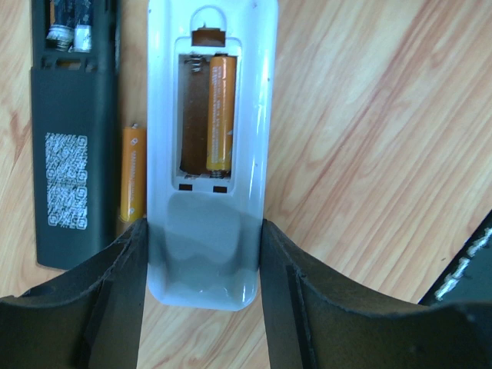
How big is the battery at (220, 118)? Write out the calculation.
Real span ≈ 4.4 cm
Edges: (219, 176), (223, 56)
Span in the image = √((223 − 219)² + (176 − 56)²) = 120 px
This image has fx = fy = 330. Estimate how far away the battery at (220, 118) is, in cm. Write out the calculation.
Depth = focal length × real span / span in the image = 330 × 4.4 / 120 = 12.1 cm
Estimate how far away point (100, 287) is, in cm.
7.7
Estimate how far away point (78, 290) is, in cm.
7.3
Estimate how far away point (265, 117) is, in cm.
12.4
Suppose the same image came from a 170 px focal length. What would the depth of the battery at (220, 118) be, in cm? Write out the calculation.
Depth = focal length × real span / span in the image = 170 × 4.4 / 120 = 6.2 cm
